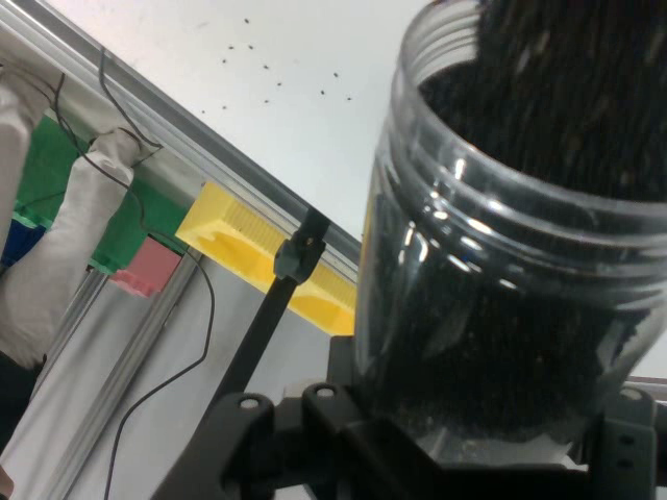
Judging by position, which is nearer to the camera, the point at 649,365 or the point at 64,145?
the point at 649,365

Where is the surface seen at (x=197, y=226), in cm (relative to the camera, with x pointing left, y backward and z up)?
(15.9, -73.8, 2.7)

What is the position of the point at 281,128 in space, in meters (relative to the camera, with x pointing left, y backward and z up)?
(0.035, -0.429, 0.082)

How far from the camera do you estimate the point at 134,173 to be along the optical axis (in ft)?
6.95

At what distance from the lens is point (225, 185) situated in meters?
0.67

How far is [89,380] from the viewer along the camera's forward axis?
2.10 metres

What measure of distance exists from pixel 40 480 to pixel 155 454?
0.46 m

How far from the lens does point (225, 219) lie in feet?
2.26

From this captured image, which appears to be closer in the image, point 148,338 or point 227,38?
point 227,38

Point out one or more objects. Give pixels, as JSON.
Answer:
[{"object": "jar", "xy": [511, 271]}]

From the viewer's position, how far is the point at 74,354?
224.0 centimetres

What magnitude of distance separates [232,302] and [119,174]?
1.675ft

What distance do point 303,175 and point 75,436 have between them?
1805mm

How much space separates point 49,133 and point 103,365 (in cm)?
76.4

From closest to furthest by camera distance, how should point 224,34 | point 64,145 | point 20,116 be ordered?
1. point 224,34
2. point 20,116
3. point 64,145

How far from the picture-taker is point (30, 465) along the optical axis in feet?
6.65

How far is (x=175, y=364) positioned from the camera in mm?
1970

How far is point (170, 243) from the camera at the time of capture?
85.24 inches
